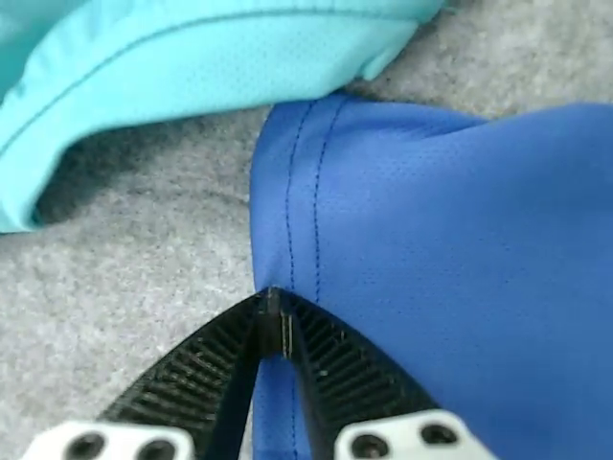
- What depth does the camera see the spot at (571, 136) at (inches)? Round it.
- About 4 inches.
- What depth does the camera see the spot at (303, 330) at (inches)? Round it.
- About 4 inches.
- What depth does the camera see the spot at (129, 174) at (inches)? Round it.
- About 5 inches.
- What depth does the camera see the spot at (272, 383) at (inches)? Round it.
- About 5 inches.
